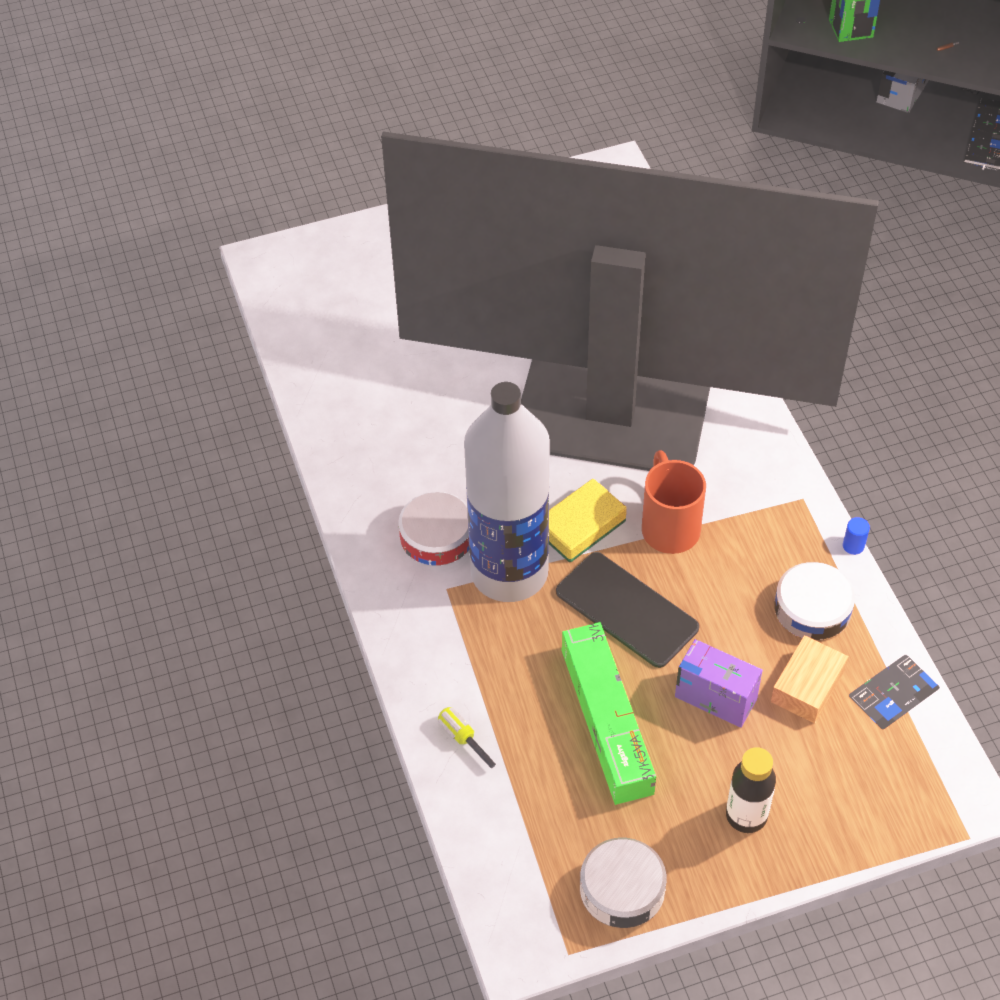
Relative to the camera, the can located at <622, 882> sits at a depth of 181 cm.
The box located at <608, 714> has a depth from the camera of 191 cm.
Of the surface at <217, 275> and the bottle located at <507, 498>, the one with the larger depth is the surface at <217, 275>.
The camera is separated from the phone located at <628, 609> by 203 cm.
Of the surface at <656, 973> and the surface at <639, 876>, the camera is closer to the surface at <639, 876>.
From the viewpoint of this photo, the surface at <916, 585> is 307 cm away.
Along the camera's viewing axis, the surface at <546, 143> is 372 cm out.
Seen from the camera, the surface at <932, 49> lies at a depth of 351 cm.
